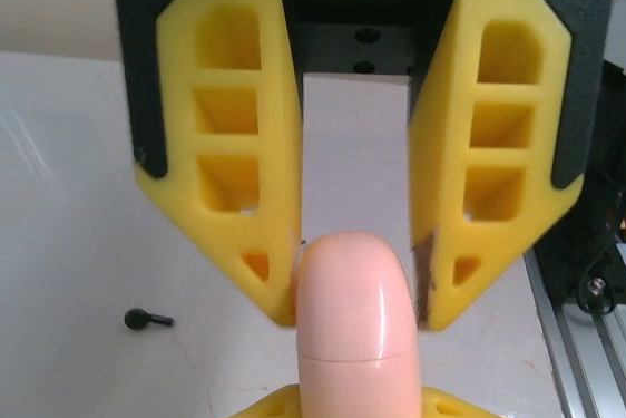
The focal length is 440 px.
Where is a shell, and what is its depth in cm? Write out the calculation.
Position in the image: (356, 320)
Edge pixels: (298, 365), (417, 358)
Apparent size = sqrt((417 - 298)^2 + (365 - 358)^2) = 119 px
Real size: about 1.9 cm
Depth = focal length * real size / apparent size = 440 * 1.9 / 119 = 7.0 cm
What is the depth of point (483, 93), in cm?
7.3
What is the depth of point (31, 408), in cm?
26.5
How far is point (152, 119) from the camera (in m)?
0.073
